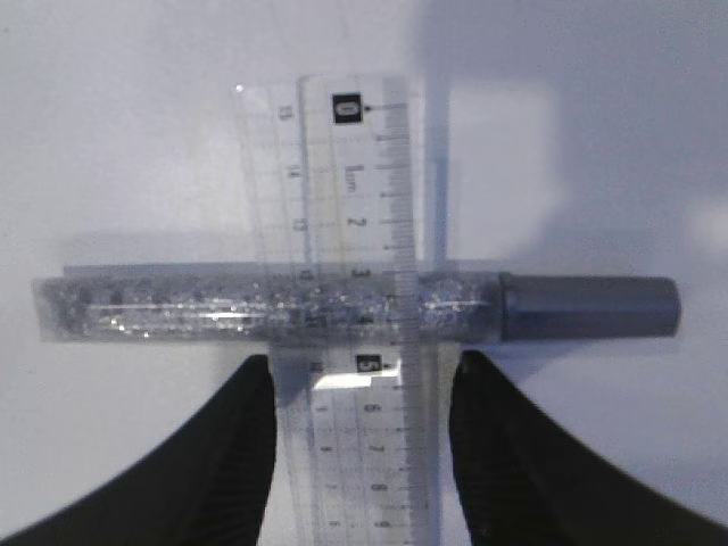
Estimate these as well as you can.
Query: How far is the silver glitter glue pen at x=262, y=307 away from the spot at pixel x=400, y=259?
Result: 0.03 m
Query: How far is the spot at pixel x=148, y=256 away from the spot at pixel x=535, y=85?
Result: 0.09 m
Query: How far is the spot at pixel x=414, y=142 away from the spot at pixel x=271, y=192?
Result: 0.03 m
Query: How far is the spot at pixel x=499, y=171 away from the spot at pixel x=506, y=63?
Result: 0.02 m
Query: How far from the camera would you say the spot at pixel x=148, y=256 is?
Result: 0.13 m
